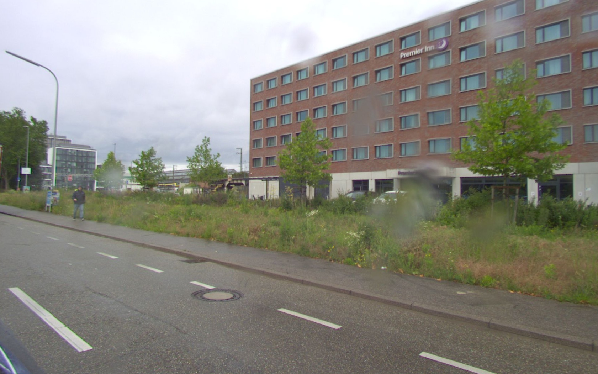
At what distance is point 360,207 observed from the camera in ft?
59.1

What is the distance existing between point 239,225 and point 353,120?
34758 mm

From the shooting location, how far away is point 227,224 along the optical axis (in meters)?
12.9

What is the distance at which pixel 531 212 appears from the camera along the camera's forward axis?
534 inches

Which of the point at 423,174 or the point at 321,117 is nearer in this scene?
the point at 423,174

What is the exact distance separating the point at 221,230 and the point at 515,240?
25.7ft

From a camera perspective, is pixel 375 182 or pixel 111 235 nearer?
pixel 111 235

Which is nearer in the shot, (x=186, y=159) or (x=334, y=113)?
(x=186, y=159)

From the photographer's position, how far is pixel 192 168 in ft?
87.0

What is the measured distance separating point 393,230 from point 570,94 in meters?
30.6

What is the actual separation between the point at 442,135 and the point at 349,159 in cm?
1174

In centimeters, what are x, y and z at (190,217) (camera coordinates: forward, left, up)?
(1456, 450, -123)

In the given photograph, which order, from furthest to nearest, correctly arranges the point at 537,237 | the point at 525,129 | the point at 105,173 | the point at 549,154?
the point at 105,173 → the point at 525,129 → the point at 549,154 → the point at 537,237

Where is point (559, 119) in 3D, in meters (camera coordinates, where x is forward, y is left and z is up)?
(12.35, -8.89, 2.23)

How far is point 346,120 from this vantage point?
150ft

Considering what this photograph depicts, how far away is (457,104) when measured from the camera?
36.6 metres

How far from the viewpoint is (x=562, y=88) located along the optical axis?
30826mm

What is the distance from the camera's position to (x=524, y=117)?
1249 centimetres

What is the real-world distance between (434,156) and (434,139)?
6.28ft

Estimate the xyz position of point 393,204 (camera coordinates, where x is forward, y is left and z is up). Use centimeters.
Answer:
(1690, -447, -81)

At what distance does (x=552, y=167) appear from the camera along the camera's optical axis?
38.7 feet

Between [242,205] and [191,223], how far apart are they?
8.34 meters

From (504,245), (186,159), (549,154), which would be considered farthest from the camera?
(186,159)
